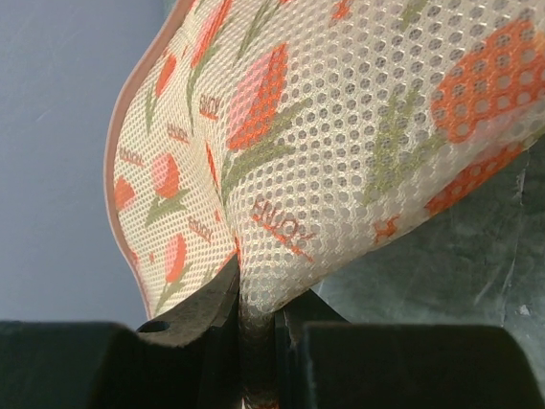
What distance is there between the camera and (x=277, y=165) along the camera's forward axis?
0.094 metres

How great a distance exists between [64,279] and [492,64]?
63.7cm

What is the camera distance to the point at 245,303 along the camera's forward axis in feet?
0.309

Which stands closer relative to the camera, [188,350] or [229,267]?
[188,350]

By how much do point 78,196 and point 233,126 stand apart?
53.9 cm

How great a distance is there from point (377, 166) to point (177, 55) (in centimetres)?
12.9

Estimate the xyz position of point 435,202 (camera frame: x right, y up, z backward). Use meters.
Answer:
(0.035, 0.000, -0.079)

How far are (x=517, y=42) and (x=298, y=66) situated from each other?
4.7 cm

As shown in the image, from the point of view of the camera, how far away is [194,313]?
83mm

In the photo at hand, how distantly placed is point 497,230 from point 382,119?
0.121 meters

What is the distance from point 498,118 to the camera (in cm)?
7.1

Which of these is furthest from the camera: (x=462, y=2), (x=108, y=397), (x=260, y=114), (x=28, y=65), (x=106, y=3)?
(x=106, y=3)

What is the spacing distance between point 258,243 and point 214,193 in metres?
0.069

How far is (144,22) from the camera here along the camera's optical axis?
0.578 m

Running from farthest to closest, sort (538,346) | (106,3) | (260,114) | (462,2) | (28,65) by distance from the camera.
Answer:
(106,3)
(28,65)
(538,346)
(260,114)
(462,2)

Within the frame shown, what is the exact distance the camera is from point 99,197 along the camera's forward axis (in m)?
0.582

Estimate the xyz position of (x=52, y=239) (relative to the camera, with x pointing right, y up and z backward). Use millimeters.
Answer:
(-328, -53, -557)

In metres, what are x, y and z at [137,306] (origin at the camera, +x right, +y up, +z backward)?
(-0.232, -0.176, -0.641)

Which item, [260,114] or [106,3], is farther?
[106,3]

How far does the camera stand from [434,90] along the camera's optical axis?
2.99 inches

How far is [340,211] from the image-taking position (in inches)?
3.28

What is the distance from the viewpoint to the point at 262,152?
0.319ft

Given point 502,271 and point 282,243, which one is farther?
point 502,271
